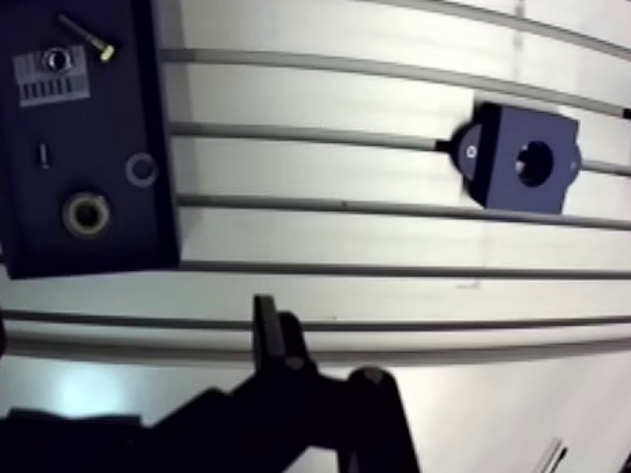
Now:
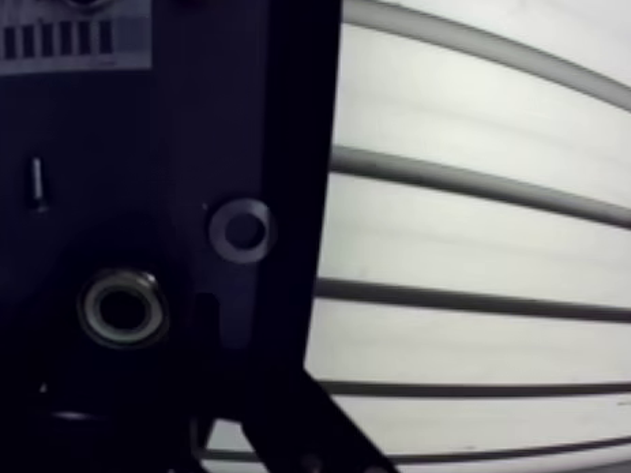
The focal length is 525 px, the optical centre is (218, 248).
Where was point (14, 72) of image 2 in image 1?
[29, 105]
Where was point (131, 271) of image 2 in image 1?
[90, 193]
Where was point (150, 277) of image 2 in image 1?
[100, 196]
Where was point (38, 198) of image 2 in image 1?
[44, 162]
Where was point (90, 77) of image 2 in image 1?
[63, 103]
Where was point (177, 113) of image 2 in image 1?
[104, 116]
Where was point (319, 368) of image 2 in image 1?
[203, 252]
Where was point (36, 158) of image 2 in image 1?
[42, 144]
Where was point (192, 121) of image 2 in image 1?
[111, 119]
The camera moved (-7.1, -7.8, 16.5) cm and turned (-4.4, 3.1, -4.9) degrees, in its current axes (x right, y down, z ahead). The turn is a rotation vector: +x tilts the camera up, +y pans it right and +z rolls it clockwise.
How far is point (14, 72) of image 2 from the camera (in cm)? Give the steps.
Same point in image 1: (29, 105)
Lens distortion: too large to triangulate
Depth ≈ 14.7 cm
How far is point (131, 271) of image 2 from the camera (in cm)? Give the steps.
Same point in image 1: (90, 193)
Lens distortion: small
Corrected for the turn = (90, 193) rotated by (4.4, -3.1, 4.9) degrees = (65, 138)
Parallax in y = 138 − 271 = -133 px
Pixels from centre = 138 − 248 = -110 px
Depth = (focal length × move down − pixels from centre × move ahead) / parallax = (525 × (-7.8) − (-110) × 16.5) / (-133) = (-4095 − (-1815)) / (-133) = -2280 / (-133) = 17.1 cm
